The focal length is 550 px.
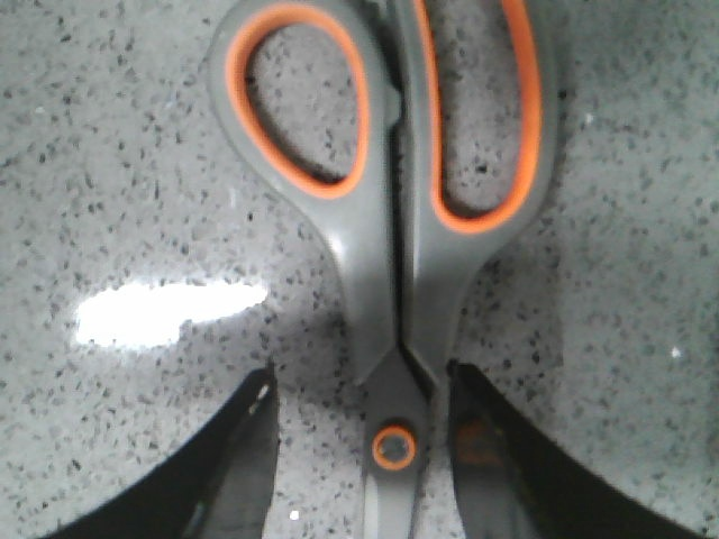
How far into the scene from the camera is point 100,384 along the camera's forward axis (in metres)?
0.145

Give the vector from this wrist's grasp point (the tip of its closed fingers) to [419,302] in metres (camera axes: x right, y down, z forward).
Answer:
(0.013, -0.021, 0.015)

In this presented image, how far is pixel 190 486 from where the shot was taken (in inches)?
2.87

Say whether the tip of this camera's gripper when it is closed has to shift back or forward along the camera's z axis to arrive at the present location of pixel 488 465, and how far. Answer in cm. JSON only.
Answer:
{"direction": "back", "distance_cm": 3.1}

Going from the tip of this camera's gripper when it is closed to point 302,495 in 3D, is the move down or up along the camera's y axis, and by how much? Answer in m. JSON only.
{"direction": "down", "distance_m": 0.032}

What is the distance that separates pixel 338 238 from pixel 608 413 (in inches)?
3.36

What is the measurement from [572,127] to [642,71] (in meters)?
0.021

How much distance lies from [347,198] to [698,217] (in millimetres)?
89

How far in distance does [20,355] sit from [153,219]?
0.050 meters

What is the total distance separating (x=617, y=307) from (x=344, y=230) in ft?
0.243

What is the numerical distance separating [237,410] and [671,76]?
0.420 ft

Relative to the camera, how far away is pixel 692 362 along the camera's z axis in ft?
0.475

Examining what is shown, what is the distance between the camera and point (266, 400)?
100 millimetres

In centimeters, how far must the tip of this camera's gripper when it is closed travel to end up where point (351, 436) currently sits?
3.4

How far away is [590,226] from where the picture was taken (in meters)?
0.141

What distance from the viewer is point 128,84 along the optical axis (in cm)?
13.7

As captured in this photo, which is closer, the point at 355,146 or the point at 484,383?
the point at 484,383

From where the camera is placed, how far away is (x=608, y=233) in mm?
141

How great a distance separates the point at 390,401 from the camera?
0.137 meters

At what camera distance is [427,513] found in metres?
0.149

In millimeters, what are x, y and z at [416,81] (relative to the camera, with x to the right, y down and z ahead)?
(12, -41, 127)

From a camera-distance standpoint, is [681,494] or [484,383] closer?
[484,383]

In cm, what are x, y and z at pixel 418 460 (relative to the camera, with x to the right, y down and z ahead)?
(1.4, 5.2, 14.1)

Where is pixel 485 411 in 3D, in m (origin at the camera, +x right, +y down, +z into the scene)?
(0.020, 0.026, 0.092)
